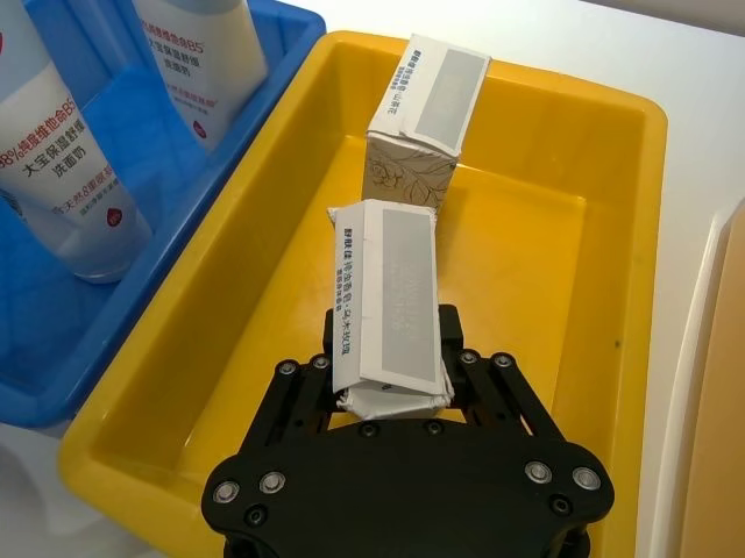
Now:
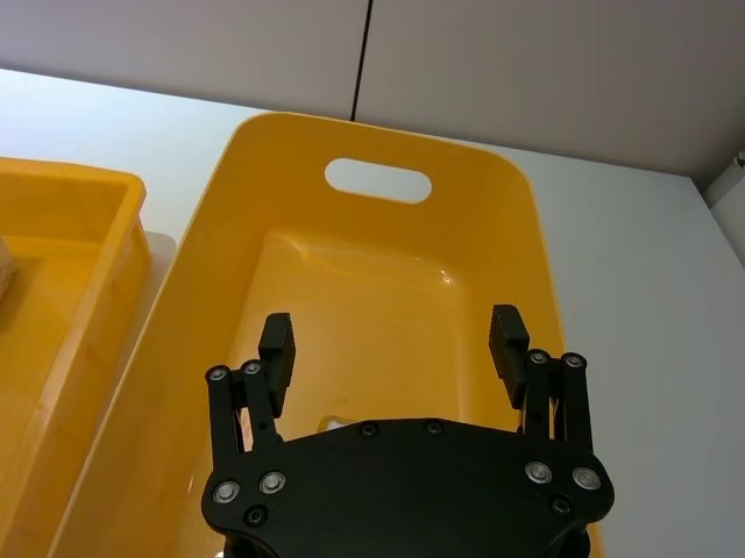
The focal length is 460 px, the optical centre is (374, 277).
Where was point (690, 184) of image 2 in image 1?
out of view
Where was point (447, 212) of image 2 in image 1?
out of view
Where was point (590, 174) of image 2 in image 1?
out of view
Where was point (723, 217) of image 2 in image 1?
out of view
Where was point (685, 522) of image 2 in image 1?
out of view
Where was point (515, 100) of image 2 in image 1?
out of view
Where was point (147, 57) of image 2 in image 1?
out of view
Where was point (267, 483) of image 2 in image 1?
on the gripper
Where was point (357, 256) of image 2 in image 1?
out of view
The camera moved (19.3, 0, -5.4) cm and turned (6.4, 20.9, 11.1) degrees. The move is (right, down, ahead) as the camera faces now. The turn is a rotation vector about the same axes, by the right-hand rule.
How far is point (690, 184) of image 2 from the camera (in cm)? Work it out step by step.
Same point in image 1: out of view, so can't triangulate
Depth by eye ≈ 53.7 cm
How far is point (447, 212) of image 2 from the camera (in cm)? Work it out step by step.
Same point in image 1: out of view, so can't triangulate
Depth by eye ≈ 35.2 cm
